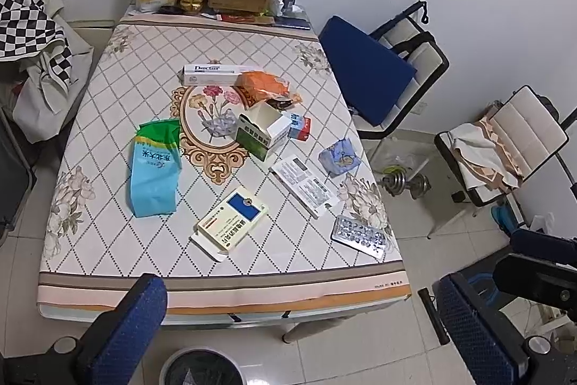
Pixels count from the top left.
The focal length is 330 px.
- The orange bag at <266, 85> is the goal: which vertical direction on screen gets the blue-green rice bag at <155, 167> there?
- up
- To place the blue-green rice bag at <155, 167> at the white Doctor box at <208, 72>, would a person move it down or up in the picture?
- up
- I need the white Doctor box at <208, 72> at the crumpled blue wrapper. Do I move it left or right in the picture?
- right
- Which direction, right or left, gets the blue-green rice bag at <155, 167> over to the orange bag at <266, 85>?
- right
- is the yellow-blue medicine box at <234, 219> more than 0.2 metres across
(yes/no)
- no
